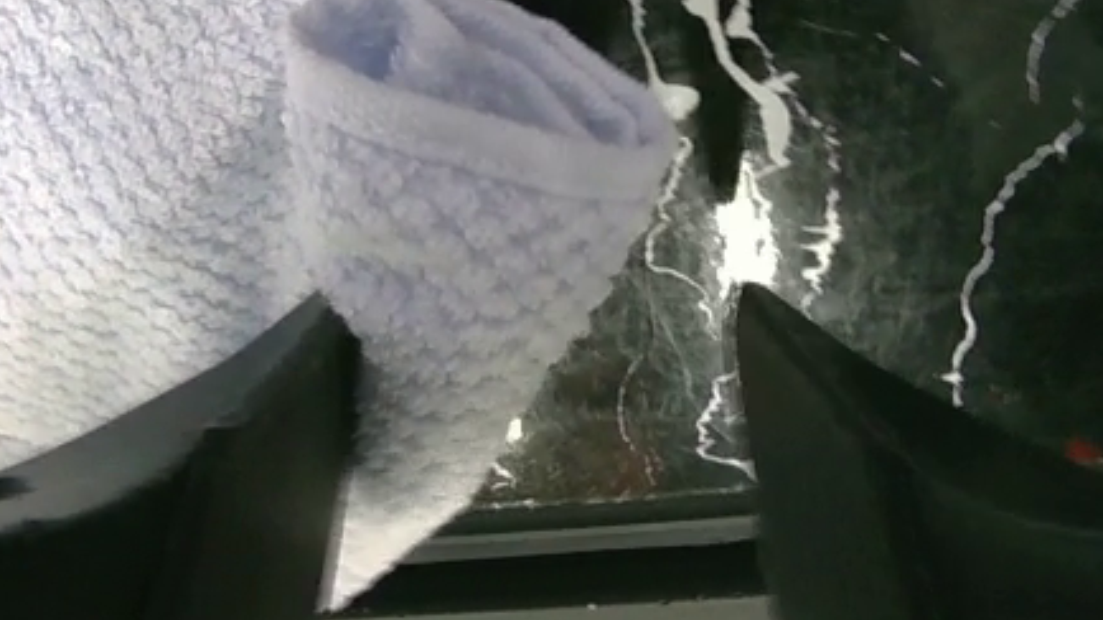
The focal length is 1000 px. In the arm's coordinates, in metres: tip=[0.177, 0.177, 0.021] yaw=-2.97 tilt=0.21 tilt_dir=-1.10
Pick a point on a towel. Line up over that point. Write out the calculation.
Towel: at (74, 110)
Going straight down, the gripper lands at: (544, 308)
Offset right in the image ~ -0.063 m
Offset up in the image ~ 0.032 m
Image right, in the arm's axes = (cos(yaw), sin(yaw)) = (cos(-2.97), sin(-2.97)) = (-0.985, -0.171)
Image up, in the arm's axes = (-sin(yaw), cos(yaw)) = (0.171, -0.985)
Move = offset right * image right + offset up * image up = -0.063 * (-0.985, -0.171) + 0.032 * (0.171, -0.985) = (0.068, -0.021) m
Target = tip + move = (0.177, 0.177) + (0.068, -0.021) = (0.245, 0.156) m
Length of the move = sqrt(0.068**2 + (-0.021)**2) = 0.071 m
Lined up before the move (within 0.02 m)? 0.071 >= 0.02, so no
